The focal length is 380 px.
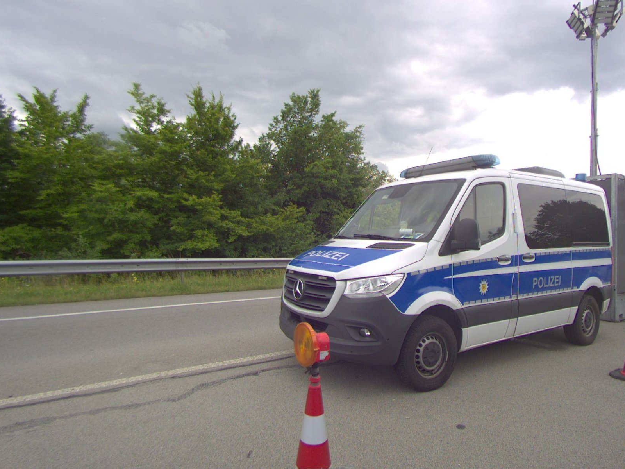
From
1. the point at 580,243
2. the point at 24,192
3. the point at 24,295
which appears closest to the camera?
the point at 580,243

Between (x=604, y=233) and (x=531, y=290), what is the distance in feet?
6.92

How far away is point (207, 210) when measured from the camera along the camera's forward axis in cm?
1427

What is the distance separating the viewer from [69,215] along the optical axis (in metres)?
13.6

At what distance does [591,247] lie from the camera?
17.7 feet

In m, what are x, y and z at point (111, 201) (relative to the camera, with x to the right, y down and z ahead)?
(-6.82, -1.06, 13.61)

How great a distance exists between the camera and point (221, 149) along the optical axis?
1721 cm

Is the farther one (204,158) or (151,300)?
(204,158)

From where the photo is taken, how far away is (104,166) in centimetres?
1637

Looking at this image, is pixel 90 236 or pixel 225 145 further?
pixel 225 145

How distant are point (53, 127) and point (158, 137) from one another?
132 inches

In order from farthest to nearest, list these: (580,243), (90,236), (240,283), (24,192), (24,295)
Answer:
(24,192) → (90,236) → (240,283) → (24,295) → (580,243)

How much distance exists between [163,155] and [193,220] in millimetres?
2753

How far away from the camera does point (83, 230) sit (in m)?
14.0

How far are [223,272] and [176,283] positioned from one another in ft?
15.3

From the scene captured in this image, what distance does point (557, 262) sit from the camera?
4837 millimetres

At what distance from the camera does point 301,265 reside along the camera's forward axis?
159 inches

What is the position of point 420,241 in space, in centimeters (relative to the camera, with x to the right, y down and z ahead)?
(160, 10, 559)

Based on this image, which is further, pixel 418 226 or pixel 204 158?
pixel 204 158

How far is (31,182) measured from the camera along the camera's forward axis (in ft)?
51.2

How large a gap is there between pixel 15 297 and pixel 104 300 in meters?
1.60

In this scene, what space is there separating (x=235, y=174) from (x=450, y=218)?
14.1 metres

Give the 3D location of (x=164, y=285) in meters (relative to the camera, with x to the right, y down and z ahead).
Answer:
(-3.64, 1.22, 9.75)
